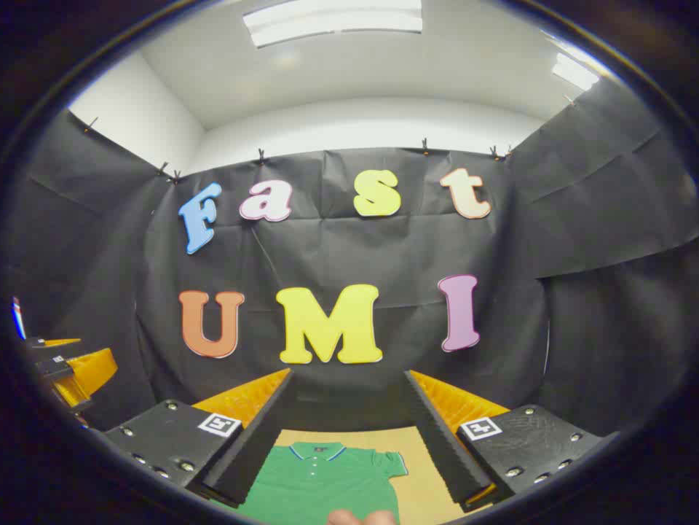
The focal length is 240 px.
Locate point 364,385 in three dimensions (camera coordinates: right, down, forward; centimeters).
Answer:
(4.9, 47.2, 68.9)

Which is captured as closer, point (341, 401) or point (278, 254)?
point (341, 401)

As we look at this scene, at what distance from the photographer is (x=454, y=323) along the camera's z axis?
28.73 inches

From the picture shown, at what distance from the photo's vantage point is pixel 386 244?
0.879 m

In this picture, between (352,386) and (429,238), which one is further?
(429,238)

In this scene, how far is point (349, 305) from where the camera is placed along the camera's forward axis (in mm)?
786

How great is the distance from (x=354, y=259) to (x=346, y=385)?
510 millimetres

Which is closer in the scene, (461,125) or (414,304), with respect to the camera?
(414,304)

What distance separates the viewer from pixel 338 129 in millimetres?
1582

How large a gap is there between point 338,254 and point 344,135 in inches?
50.12

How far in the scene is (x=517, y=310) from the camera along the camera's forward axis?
0.728m

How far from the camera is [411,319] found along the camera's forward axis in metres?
0.755

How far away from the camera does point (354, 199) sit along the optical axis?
37.27 inches

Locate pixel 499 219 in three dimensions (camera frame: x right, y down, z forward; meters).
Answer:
(0.660, -0.219, 0.855)

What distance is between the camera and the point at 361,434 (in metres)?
0.638

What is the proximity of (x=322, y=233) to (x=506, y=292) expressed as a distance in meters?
0.784

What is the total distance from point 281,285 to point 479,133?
7.013 feet

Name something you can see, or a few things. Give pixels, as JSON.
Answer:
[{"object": "tabletop", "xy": [421, 475]}, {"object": "light panel", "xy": [334, 18]}]
